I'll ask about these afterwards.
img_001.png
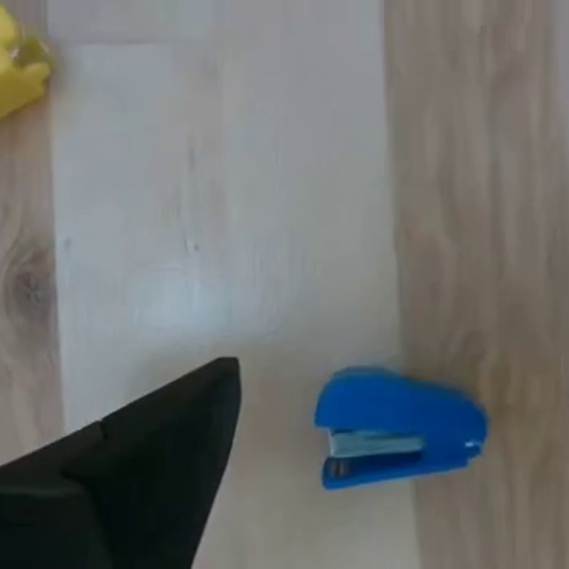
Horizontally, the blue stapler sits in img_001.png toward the right.
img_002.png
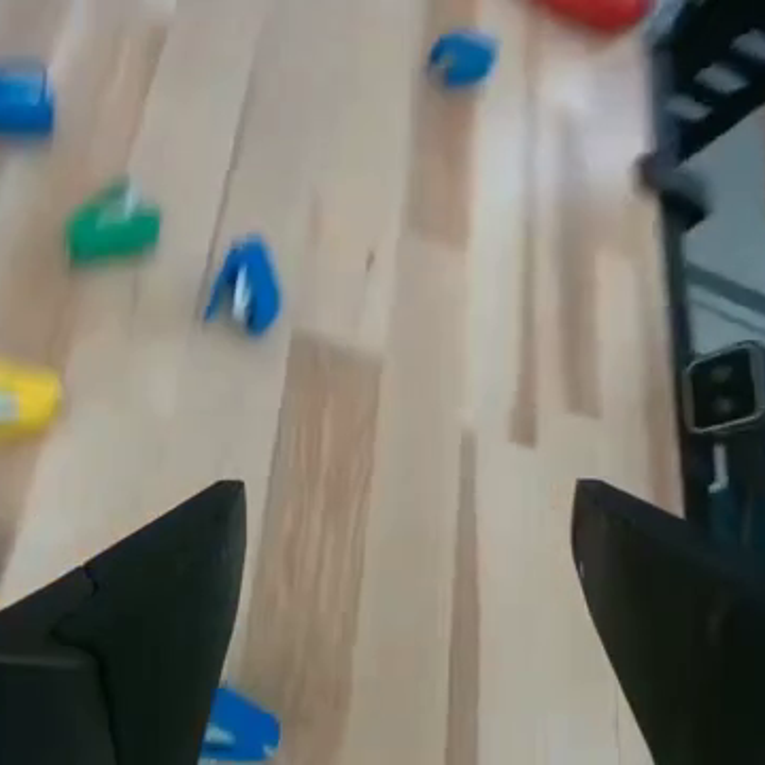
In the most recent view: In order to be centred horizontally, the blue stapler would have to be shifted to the right.
